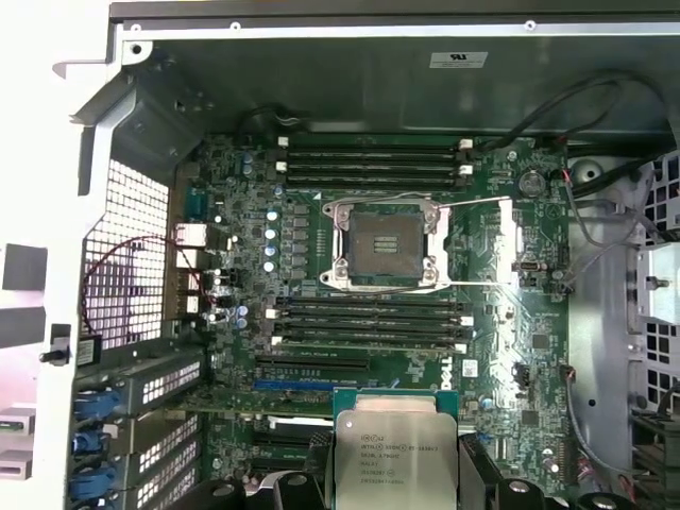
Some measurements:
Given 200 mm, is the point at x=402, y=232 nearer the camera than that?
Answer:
No.
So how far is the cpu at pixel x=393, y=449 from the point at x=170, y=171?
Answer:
254 mm.
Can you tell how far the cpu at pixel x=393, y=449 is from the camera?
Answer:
138 mm.
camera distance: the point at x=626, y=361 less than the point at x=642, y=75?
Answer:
No.
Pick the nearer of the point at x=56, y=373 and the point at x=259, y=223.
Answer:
The point at x=56, y=373.
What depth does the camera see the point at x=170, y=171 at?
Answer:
306 mm.
